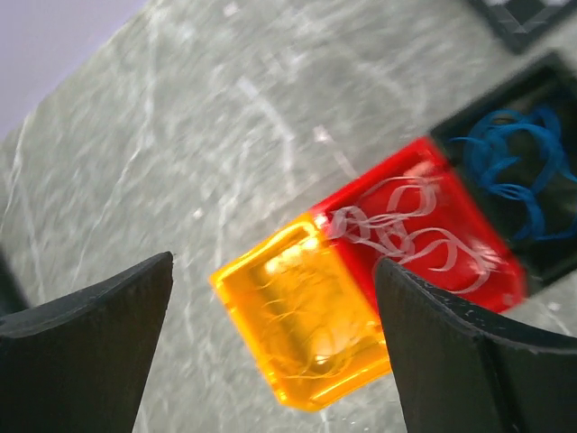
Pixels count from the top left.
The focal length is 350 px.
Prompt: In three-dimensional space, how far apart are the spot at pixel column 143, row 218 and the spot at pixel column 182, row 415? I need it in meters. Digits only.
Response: 0.25

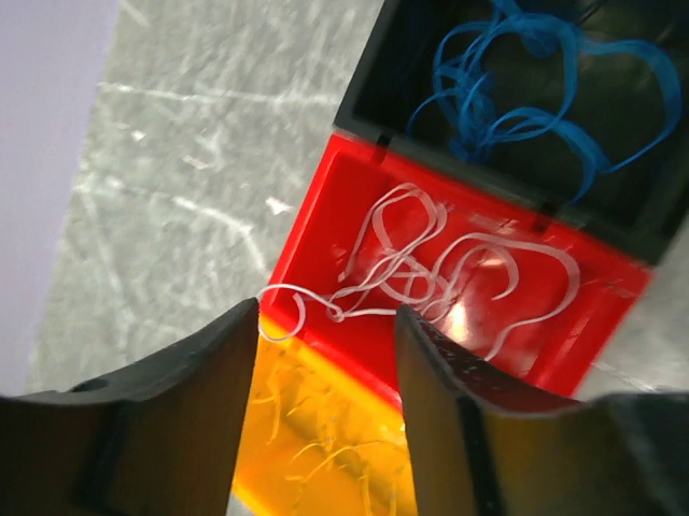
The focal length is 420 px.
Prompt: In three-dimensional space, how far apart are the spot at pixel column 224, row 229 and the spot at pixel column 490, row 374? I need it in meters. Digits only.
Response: 0.33

